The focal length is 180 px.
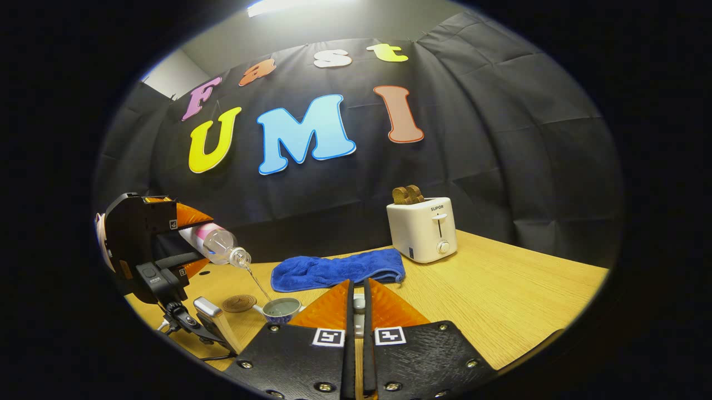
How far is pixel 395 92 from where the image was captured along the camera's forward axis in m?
0.632

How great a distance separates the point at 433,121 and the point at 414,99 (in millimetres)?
150

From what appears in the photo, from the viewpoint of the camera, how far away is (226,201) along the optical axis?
58.0cm

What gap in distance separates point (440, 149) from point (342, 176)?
0.416m

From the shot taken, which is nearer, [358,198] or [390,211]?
[390,211]

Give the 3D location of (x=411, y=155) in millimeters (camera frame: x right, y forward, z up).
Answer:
(204, 631, 213)

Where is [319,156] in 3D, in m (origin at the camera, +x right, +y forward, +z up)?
(-0.136, 0.596, 0.191)

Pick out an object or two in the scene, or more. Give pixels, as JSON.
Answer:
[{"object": "lid", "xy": [359, 303]}]

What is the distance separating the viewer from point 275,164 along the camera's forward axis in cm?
59.1

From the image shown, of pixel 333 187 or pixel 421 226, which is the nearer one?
pixel 421 226

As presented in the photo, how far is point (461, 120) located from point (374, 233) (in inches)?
25.45

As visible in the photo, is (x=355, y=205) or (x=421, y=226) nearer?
(x=421, y=226)

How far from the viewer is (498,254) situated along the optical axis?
29.9 cm

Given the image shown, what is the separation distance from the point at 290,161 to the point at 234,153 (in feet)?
0.913

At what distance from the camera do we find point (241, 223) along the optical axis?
1.931 ft

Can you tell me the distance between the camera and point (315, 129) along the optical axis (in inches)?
23.61

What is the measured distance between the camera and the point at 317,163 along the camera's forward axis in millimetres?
600

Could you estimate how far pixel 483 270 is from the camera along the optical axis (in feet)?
0.855
